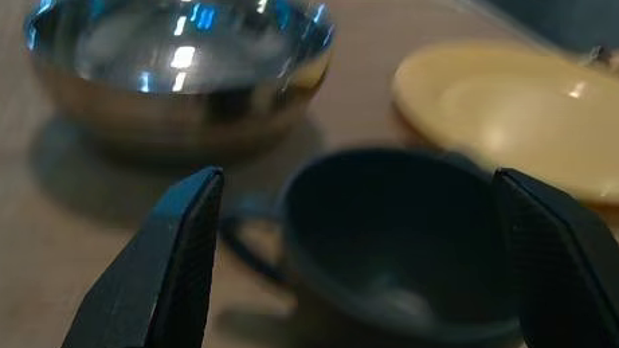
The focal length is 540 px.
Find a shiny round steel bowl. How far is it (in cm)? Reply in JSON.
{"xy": [177, 63], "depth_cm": 32.1}
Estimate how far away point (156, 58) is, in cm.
32.2
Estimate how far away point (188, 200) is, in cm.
8.8
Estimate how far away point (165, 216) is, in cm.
8.3
